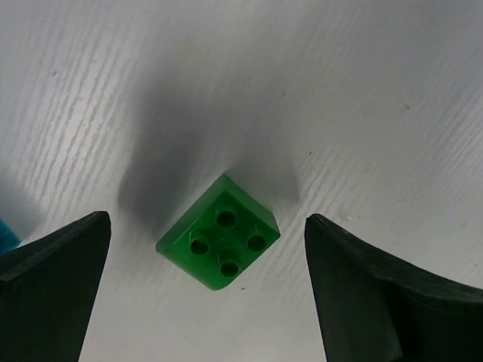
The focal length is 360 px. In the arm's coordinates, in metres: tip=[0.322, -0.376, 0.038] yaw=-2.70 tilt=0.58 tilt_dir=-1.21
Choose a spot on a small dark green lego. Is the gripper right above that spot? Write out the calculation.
Small dark green lego: at (226, 229)
Spot straight below the gripper: (204, 220)
Gap right in the picture ≈ 0.008 m
Gap up in the picture ≈ 0.001 m
Picture right, in the arm's axes = (cos(yaw), sin(yaw)) = (cos(-2.70), sin(-2.70)) = (-0.904, -0.427)
Picture up, in the arm's axes = (-sin(yaw), cos(yaw)) = (0.427, -0.904)
Move = gap right × picture right + gap up × picture up = 0.008 × (-0.904, -0.427) + 0.001 × (0.427, -0.904) = (-0.007, -0.004) m
New position = tip + move = (0.322, -0.376) + (-0.007, -0.004) = (0.315, -0.380) m
Length of the move = √((-0.007)² + (-0.004)²) = 0.008 m
Lined up (within 0.02 m)? 0.008 < 0.02, so yes
